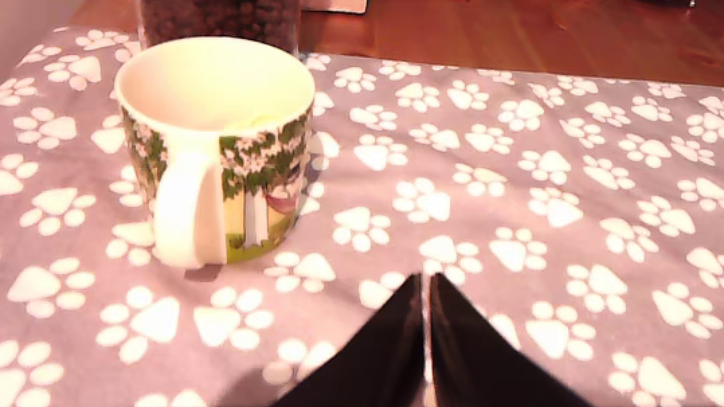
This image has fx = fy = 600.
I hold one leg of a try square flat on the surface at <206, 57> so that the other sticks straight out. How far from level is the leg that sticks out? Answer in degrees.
9°

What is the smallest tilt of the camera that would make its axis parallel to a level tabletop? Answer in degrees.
41°

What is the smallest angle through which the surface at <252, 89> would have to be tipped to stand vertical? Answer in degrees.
4°

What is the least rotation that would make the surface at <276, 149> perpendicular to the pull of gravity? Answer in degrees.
88°

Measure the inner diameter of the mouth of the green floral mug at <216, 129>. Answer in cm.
8 centimeters

